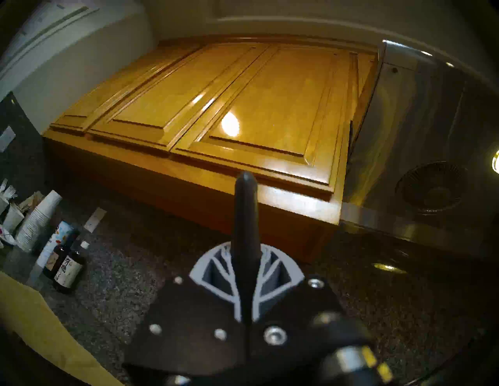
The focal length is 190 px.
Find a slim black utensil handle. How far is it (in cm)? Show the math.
Pixel: (245, 246)
Edges: (231, 249), (260, 247)
Size in pixels = √((260 - 231)² + (249 - 247)²) = 29 px
Actual size ≈ 1.6 cm
Distance = focal length × actual size / size in pixels = 190 × 1.6 / 29 = 10.5 cm
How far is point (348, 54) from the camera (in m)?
0.804
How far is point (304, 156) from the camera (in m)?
0.430
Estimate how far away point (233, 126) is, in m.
0.520
